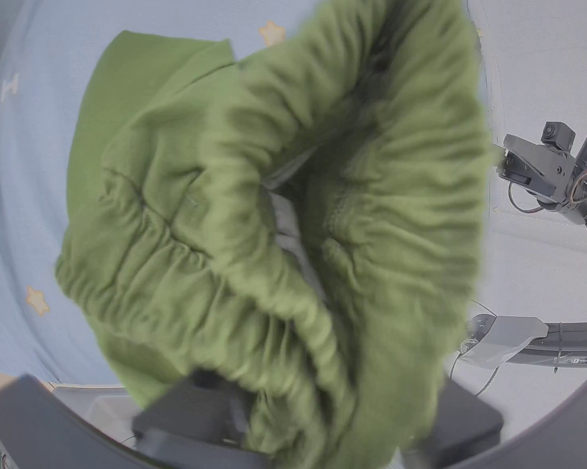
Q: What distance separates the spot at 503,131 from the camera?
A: 43.0 cm from the camera.
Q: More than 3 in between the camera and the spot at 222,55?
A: Yes
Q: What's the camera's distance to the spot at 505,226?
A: I'd estimate 50.4 cm.
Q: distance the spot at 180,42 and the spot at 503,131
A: Around 86.2 cm.
